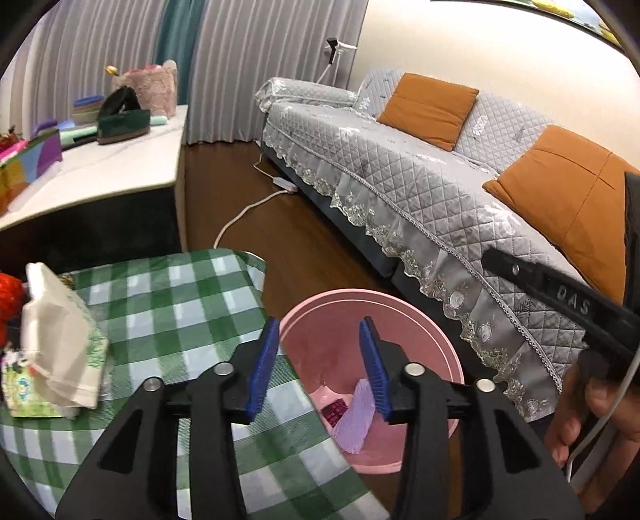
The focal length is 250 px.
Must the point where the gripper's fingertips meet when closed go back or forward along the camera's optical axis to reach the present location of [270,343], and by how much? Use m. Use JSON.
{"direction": "back", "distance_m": 0.031}

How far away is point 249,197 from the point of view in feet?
3.640

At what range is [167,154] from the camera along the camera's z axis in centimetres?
30.1

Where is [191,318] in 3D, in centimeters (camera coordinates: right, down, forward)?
(-13.0, 5.8, 22.0)

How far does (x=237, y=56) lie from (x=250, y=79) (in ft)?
0.837

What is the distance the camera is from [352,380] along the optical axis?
0.450 metres

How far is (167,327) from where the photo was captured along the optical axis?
204 millimetres

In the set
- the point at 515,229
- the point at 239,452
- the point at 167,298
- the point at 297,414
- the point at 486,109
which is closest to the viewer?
the point at 239,452

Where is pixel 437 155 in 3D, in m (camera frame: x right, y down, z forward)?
(0.416, -0.377, 0.747)

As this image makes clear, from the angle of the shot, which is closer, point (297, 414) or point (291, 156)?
point (297, 414)

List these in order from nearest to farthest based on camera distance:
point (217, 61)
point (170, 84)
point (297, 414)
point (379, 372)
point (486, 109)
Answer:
1. point (379, 372)
2. point (297, 414)
3. point (170, 84)
4. point (486, 109)
5. point (217, 61)

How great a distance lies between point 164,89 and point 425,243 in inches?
34.77

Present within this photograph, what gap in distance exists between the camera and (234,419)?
0.207 ft

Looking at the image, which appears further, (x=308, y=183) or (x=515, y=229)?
(x=308, y=183)

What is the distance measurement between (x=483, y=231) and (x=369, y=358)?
465 mm

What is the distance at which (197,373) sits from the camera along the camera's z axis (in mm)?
179

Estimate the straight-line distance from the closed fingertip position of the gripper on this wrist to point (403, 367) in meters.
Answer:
0.061

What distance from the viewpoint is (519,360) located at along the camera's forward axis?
35.9 cm

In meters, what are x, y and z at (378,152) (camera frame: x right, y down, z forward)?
(0.169, -0.315, 0.652)

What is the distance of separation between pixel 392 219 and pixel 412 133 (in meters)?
0.755

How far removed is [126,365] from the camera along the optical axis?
0.159 meters

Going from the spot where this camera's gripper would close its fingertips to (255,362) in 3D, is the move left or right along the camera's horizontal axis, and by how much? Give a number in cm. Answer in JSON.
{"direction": "left", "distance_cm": 2.4}

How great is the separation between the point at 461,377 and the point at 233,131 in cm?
220.9

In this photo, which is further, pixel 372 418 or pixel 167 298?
pixel 372 418

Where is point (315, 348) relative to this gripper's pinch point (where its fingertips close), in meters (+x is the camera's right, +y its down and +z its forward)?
(-0.008, 0.104, 0.243)

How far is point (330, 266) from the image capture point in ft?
2.728

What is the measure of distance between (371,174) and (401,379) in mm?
694
